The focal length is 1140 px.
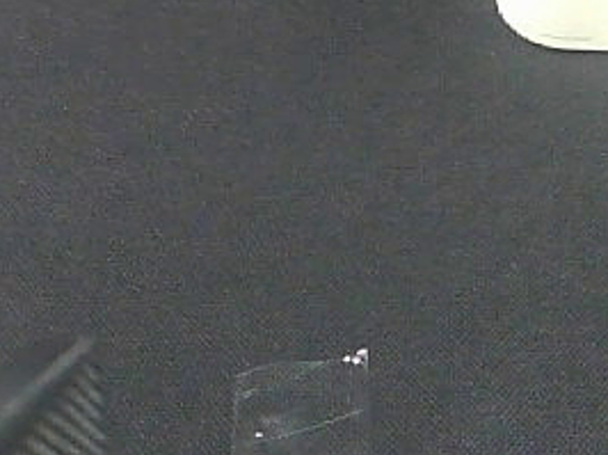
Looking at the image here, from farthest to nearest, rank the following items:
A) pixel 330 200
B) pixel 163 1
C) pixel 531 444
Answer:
pixel 163 1
pixel 330 200
pixel 531 444

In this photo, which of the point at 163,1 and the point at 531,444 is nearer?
the point at 531,444

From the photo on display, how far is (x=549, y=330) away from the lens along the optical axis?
0.382m

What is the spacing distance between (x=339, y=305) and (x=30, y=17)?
0.202 m

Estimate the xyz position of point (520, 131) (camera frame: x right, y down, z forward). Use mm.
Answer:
(82, -36, 431)

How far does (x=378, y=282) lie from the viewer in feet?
1.319

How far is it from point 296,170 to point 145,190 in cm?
5.7

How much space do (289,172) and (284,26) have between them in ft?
0.255

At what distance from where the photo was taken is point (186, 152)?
1.469 feet

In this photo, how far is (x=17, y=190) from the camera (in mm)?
449

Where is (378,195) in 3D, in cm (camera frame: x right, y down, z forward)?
(2.7, -1.2, 42.3)

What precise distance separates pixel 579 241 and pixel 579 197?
1.9cm

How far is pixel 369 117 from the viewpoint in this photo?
0.445 m

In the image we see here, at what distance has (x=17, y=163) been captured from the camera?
45.6 centimetres

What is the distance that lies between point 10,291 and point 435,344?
0.152 metres

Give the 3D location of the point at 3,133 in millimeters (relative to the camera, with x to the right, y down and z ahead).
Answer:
(-117, -38, 466)

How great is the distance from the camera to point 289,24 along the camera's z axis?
0.479 metres

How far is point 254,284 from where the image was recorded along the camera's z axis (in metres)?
0.409

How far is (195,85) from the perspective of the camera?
1.530 feet

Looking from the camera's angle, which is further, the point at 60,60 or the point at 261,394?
the point at 60,60

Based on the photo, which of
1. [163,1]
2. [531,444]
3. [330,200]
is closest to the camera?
[531,444]

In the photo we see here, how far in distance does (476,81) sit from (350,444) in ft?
0.515

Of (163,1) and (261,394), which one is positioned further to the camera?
(163,1)
